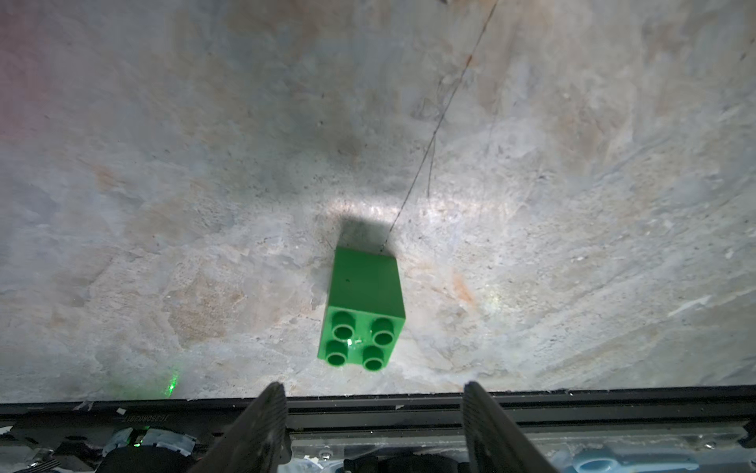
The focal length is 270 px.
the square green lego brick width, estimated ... 3.2 cm
